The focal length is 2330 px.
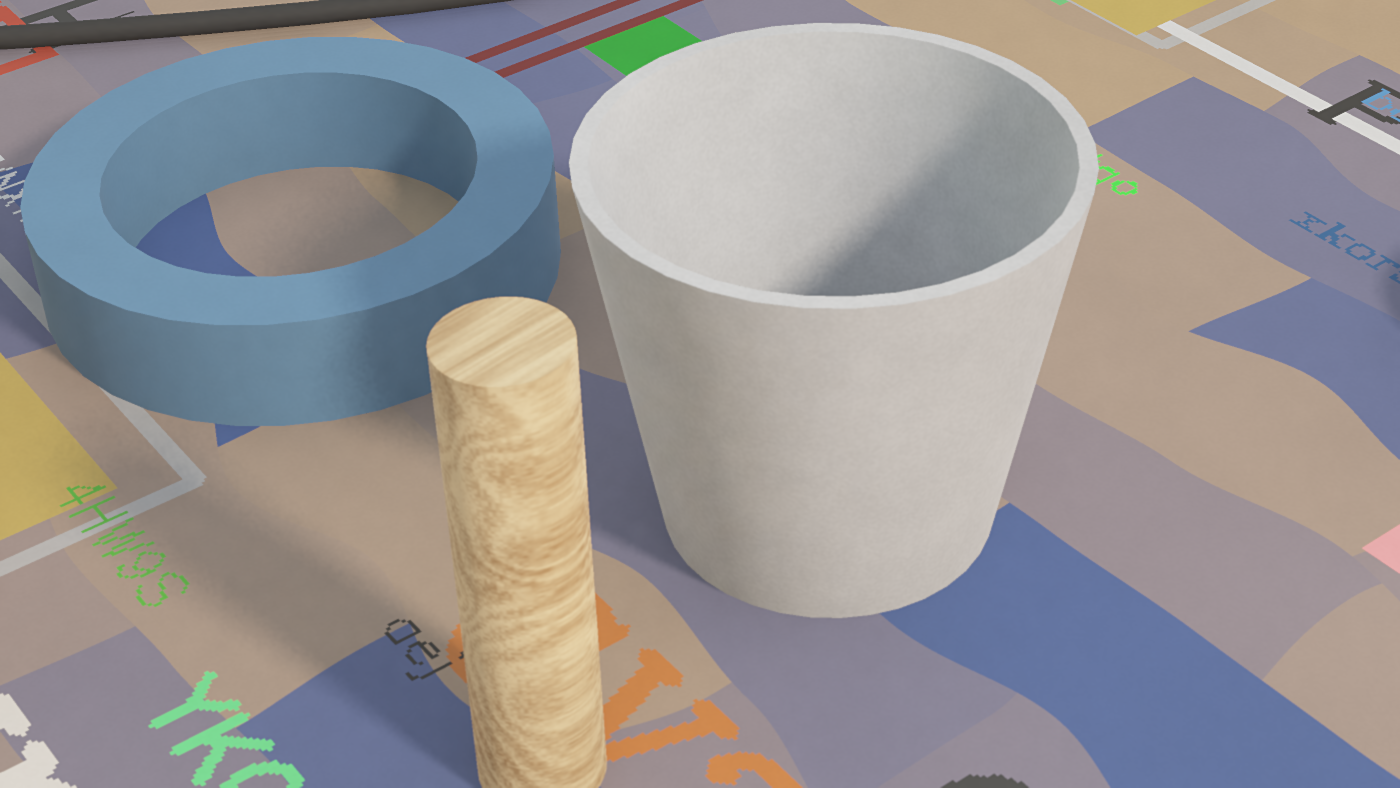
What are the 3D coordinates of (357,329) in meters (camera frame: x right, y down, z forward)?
(-0.064, -0.012, 0.434)

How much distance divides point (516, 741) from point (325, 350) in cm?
10.8

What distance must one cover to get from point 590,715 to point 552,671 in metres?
0.01

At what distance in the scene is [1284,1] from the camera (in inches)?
22.21

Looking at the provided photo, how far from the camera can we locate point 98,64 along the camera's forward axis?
55.4 centimetres

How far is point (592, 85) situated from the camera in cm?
54.1

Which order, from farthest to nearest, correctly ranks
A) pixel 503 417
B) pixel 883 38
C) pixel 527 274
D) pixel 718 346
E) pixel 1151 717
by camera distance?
pixel 527 274 > pixel 883 38 > pixel 1151 717 > pixel 718 346 > pixel 503 417

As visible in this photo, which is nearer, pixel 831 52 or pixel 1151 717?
pixel 1151 717

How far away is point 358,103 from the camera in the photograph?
50.5cm

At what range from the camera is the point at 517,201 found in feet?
1.51

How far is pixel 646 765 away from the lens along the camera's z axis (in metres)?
0.37

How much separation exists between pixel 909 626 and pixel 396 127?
0.582ft

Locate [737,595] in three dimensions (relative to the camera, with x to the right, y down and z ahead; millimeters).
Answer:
(6, 35, 403)

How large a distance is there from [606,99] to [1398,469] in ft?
0.53

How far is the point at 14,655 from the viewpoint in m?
0.40

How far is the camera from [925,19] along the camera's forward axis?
0.56m

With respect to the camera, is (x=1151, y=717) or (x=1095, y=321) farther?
(x=1095, y=321)

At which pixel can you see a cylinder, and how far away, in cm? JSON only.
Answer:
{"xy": [520, 540], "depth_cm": 33.0}
